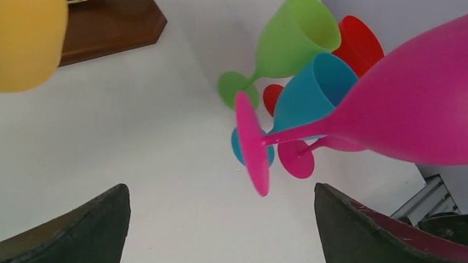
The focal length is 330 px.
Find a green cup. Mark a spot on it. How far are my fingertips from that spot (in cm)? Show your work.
Where the fingertips would meet: at (221, 193), depth ≈ 14.9 cm
Green cup: at (281, 42), depth ≈ 38.0 cm
Ahead = object depth − fingertip depth = 38.0 − 14.9 = 23.1 cm
Right of the fingertips ≈ 6.5 cm
Down from the fingertips ≈ -14.4 cm
Straight-line distance = √(ahead² + right² + down²) = √(23.1² + 6.5² + (-14.4)²) = 28.0 cm
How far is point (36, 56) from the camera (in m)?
0.225
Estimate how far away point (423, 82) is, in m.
0.174
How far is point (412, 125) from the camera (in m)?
0.181
